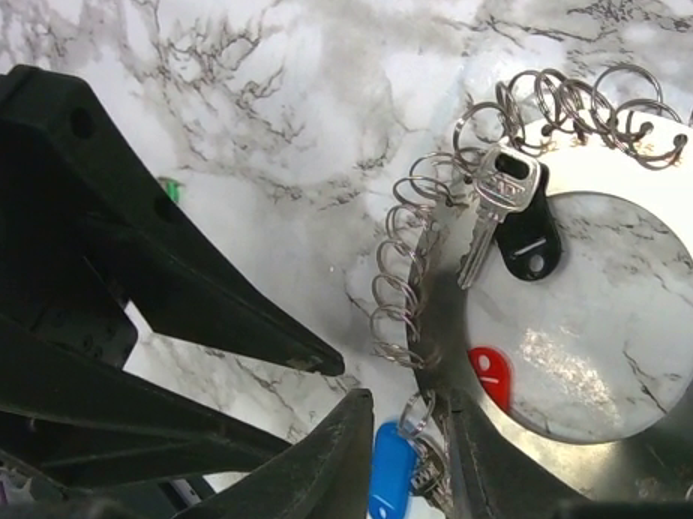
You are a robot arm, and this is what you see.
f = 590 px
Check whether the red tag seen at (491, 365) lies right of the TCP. yes
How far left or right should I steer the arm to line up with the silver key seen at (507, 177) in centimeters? right by 3.4 cm
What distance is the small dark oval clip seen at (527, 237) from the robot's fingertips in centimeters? 8.6 cm
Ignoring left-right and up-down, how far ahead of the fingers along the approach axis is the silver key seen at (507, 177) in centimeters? 9.5 cm
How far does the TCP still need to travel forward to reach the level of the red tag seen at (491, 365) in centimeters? 5.1 cm
